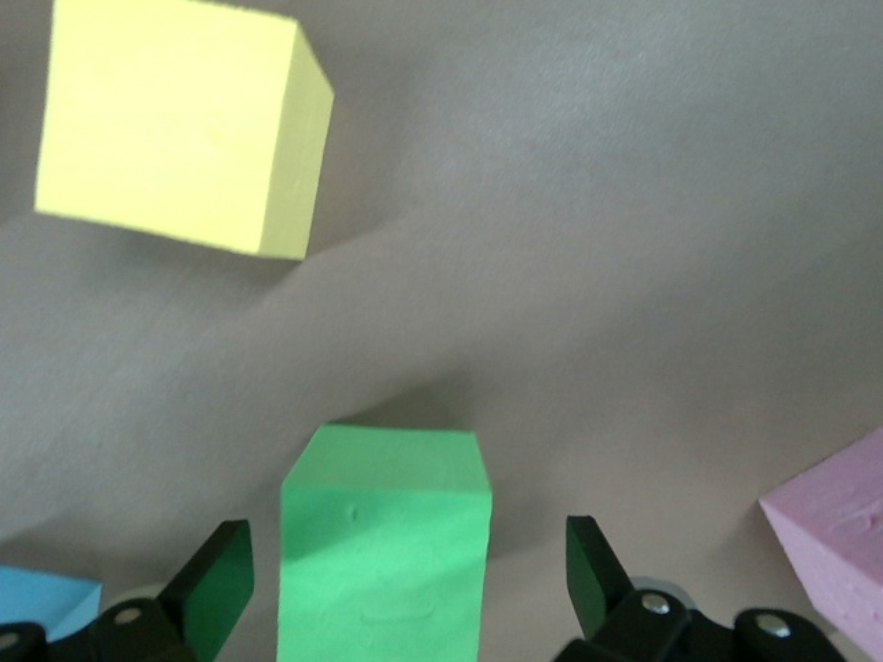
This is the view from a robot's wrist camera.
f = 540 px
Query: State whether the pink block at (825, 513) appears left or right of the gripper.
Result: right
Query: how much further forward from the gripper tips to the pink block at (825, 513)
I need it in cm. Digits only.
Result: 3.3
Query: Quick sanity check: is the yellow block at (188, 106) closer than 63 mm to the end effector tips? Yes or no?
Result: No.
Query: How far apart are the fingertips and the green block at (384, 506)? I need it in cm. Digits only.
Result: 1.5
